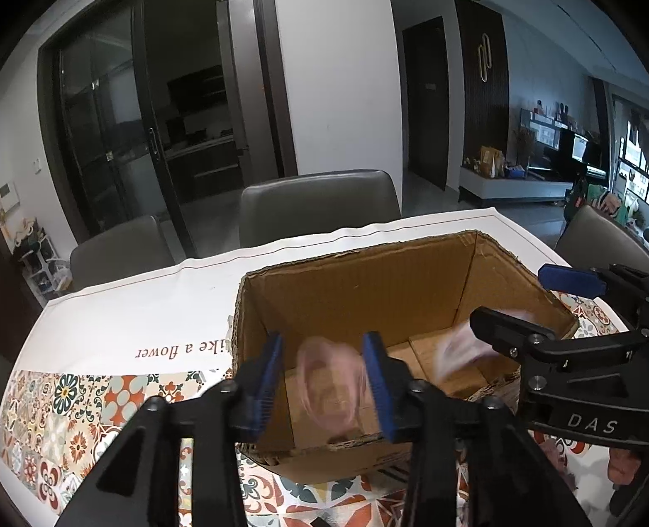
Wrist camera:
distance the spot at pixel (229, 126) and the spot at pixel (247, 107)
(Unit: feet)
Roughly 6.7 ft.
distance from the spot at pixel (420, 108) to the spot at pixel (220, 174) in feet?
Roughly 8.5 ft.
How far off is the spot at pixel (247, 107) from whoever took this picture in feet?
Roughly 3.8 ft.
